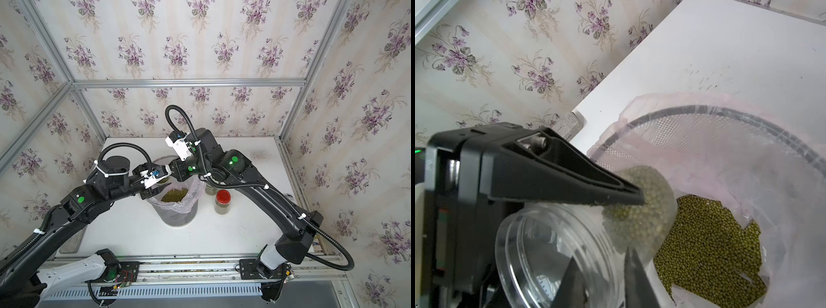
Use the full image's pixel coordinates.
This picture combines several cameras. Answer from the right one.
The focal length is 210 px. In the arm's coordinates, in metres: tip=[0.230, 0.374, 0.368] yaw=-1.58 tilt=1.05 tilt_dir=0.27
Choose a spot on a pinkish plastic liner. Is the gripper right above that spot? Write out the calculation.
Pinkish plastic liner: pixel (790, 181)
Going straight down, the gripper lands at: (611, 260)
Gap right in the image ≈ 0.106 m
Gap up in the image ≈ 0.053 m
Image right, in the arm's axes = (cos(yaw), sin(yaw)) = (cos(-1.58), sin(-1.58)) = (-0.009, -1.000)
Image up, in the arm's axes = (-sin(yaw), cos(yaw)) = (1.000, -0.009)
Move = gap right × image right + gap up × image up = 0.106 × (-0.009, -1.000) + 0.053 × (1.000, -0.009) = (0.052, -0.106) m
New position = tip + move = (0.230, 0.374) + (0.052, -0.106) = (0.282, 0.268) m
Distance to move = √(0.052² + (-0.106)²) = 0.118 m
Lined up (within 0.02 m)? 0.118 ≥ 0.02, so no
